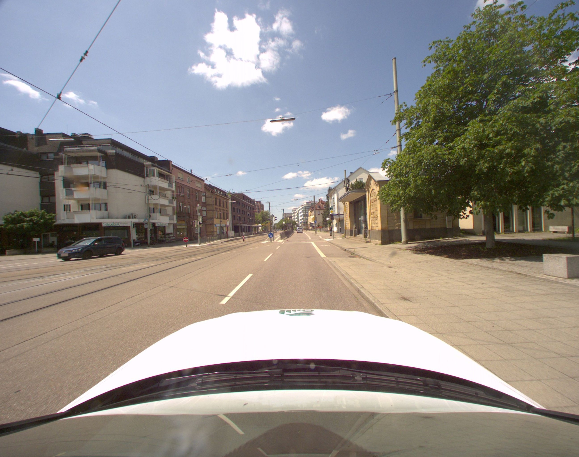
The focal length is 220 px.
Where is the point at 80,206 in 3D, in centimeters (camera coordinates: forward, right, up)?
(2783, -2743, 261)

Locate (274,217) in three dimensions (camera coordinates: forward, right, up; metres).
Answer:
(27.23, -2.41, 1.15)

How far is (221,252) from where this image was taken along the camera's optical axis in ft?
55.2

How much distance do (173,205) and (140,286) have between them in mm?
35517

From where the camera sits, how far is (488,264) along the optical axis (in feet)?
22.5

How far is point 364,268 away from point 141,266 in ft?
34.3

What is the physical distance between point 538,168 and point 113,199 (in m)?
37.2

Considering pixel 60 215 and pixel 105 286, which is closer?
pixel 105 286

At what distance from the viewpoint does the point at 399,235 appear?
1517 cm

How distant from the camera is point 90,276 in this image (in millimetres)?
8394

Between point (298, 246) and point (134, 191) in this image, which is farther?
point (134, 191)

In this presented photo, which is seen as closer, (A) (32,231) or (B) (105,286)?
(B) (105,286)

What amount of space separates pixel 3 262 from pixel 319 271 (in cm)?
2477

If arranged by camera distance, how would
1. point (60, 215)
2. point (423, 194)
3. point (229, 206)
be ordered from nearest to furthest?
point (423, 194) < point (60, 215) < point (229, 206)

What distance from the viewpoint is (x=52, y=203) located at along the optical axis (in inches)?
1104

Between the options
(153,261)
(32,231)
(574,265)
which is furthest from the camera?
(32,231)

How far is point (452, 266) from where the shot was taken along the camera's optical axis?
273 inches

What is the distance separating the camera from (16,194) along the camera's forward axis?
25.6 m

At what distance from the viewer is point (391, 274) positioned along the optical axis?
6507mm

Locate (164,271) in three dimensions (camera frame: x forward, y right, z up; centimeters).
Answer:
(900, -535, -179)

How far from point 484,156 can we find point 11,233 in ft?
141

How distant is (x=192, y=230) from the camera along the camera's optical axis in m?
47.5

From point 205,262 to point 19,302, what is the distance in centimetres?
619
